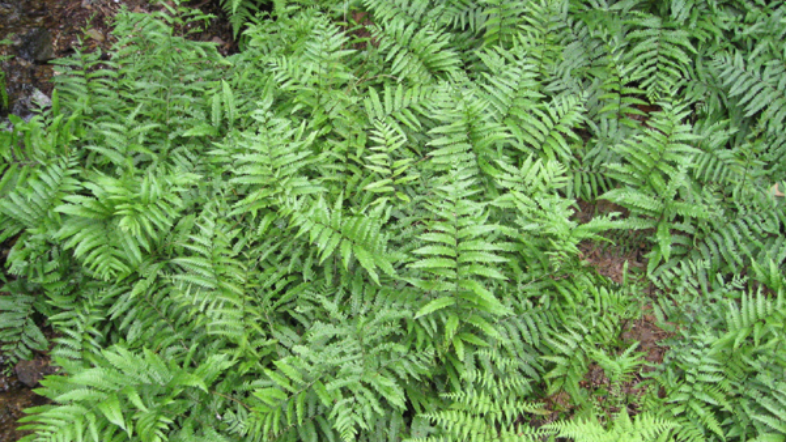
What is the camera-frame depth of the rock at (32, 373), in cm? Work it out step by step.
Opposite edges: (14, 369), (54, 369)
Actual span across the view ~ 27.5 cm
Apparent span = 54 - 14 = 40 px
Focal length ~ 660 px
Distance from the camera = focal length * actual span / apparent span = 660 * 27.5 / 40 = 453.8 cm
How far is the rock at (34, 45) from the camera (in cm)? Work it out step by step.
Opposite edges: (38, 28), (38, 63)
Actual span across the view ~ 30.1 cm
Apparent span = 63 - 28 = 35 px
Distance from the camera = focal length * actual span / apparent span = 660 * 30.1 / 35 = 567.6 cm
